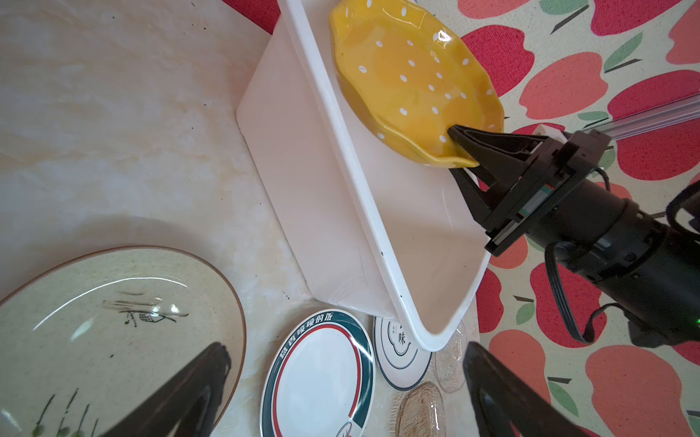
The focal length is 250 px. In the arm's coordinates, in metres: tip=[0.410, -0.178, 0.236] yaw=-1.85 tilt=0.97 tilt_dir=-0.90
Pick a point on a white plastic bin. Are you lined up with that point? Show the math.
White plastic bin: at (387, 240)
Spot straight below the gripper: (207, 313)
Offset right in the image ≈ 0.084 m
Offset up in the image ≈ 0.056 m
Image right, in the arm's axes = (cos(yaw), sin(yaw)) = (cos(-1.85), sin(-1.85)) = (-0.276, -0.961)
Image up, in the arm's axes = (-sin(yaw), cos(yaw)) = (0.961, -0.276)
Move = offset right × image right + offset up × image up = 0.084 × (-0.276, -0.961) + 0.056 × (0.961, -0.276) = (0.031, -0.096) m
New position = tip + move = (0.410, -0.178) + (0.031, -0.096) = (0.441, -0.274) m
Length of the move = √(0.031² + (-0.096)²) = 0.101 m
Lined up (within 0.02 m)? 0.101 ≥ 0.02, so no
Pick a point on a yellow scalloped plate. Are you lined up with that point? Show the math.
Yellow scalloped plate: at (416, 85)
Spot straight below the gripper: (207, 313)
Offset right in the image ≈ 0.119 m
Offset up in the image ≈ 0.202 m
Image right, in the arm's axes = (cos(yaw), sin(yaw)) = (cos(-1.85), sin(-1.85)) = (-0.276, -0.961)
Image up, in the arm's axes = (-sin(yaw), cos(yaw)) = (0.961, -0.276)
Move = offset right × image right + offset up × image up = 0.119 × (-0.276, -0.961) + 0.202 × (0.961, -0.276) = (0.161, -0.170) m
New position = tip + move = (0.410, -0.178) + (0.161, -0.170) = (0.571, -0.348) m
Length of the move = √(0.161² + (-0.170)²) = 0.234 m
Lined up (within 0.02 m)? 0.234 ≥ 0.02, so no
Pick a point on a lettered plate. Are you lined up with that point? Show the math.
Lettered plate: at (402, 360)
Spot straight below the gripper: (207, 313)
Offset right in the image ≈ 0.330 m
Offset up in the image ≈ -0.097 m
Image right, in the arm's axes = (cos(yaw), sin(yaw)) = (cos(-1.85), sin(-1.85)) = (-0.276, -0.961)
Image up, in the arm's axes = (-sin(yaw), cos(yaw)) = (0.961, -0.276)
Move = offset right × image right + offset up × image up = 0.330 × (-0.276, -0.961) + (-0.097) × (0.961, -0.276) = (-0.184, -0.290) m
New position = tip + move = (0.410, -0.178) + (-0.184, -0.290) = (0.226, -0.468) m
Length of the move = √((-0.184)² + (-0.290)²) = 0.343 m
Lined up (within 0.02 m)? 0.343 ≥ 0.02, so no
